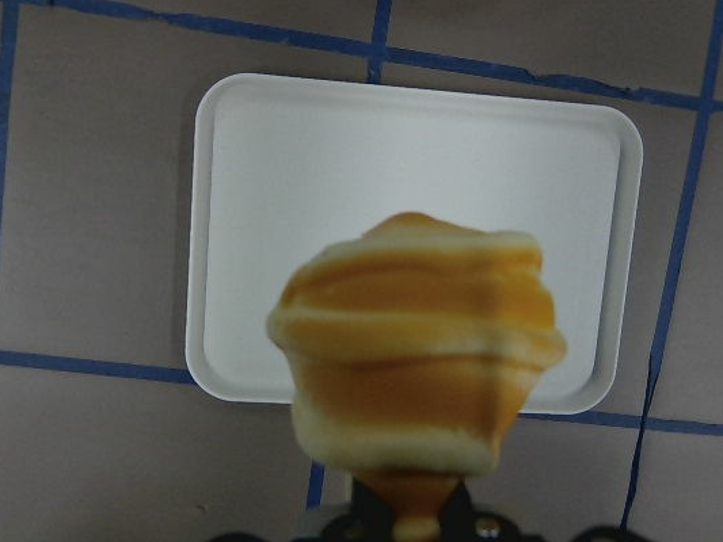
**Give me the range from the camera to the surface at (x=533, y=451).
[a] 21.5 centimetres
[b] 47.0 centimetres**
[b]

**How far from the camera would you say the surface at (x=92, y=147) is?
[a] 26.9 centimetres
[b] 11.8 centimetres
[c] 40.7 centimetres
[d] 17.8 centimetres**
[c]

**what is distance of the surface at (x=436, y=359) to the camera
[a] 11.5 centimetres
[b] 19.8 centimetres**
[a]

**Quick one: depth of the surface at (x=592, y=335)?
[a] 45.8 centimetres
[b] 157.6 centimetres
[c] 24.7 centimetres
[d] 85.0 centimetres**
[a]

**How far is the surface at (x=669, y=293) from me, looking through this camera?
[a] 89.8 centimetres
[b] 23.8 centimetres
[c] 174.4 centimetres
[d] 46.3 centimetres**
[d]

